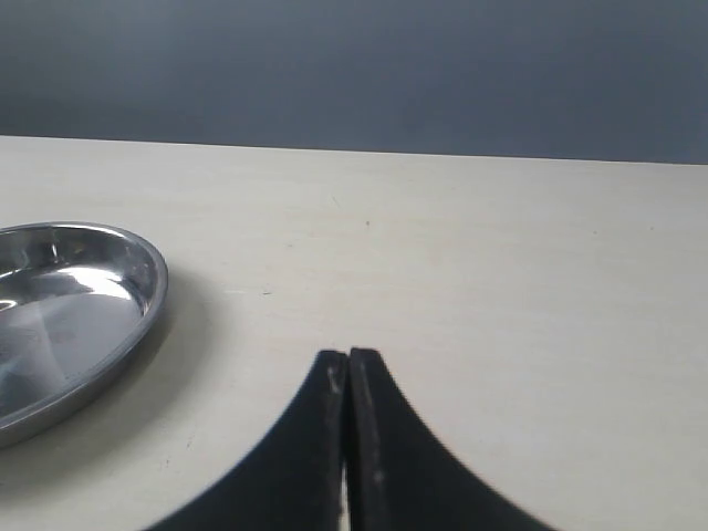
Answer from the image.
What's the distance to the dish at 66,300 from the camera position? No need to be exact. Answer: Its depth is about 40 cm.
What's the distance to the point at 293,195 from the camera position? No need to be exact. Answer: Its depth is about 54 cm.
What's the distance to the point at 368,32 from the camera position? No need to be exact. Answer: Its depth is about 75 cm.
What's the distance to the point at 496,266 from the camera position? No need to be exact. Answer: Its depth is about 43 cm.
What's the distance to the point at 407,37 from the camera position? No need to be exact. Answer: Its depth is about 75 cm.
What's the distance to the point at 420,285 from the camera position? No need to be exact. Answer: Its depth is about 41 cm.
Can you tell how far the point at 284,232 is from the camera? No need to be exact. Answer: Maybe 48 cm.
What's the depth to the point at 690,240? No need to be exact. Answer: Depth: 46 cm.
